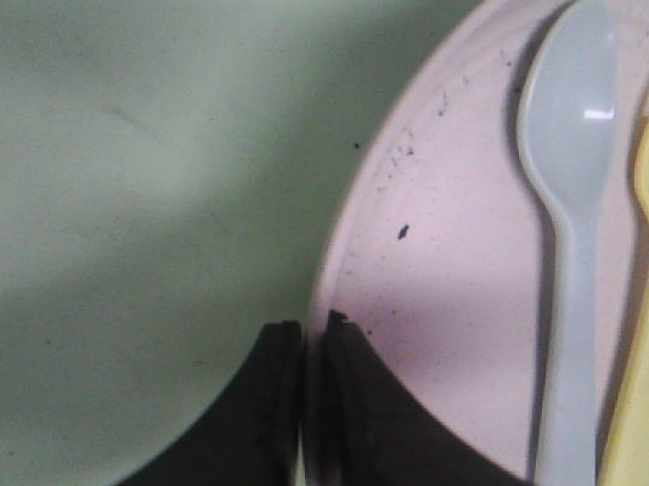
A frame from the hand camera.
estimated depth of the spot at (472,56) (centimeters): 16.0
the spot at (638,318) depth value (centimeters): 21.2
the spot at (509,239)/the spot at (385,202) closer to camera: spot at (385,202)
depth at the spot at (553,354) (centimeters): 19.2
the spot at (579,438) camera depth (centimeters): 19.8
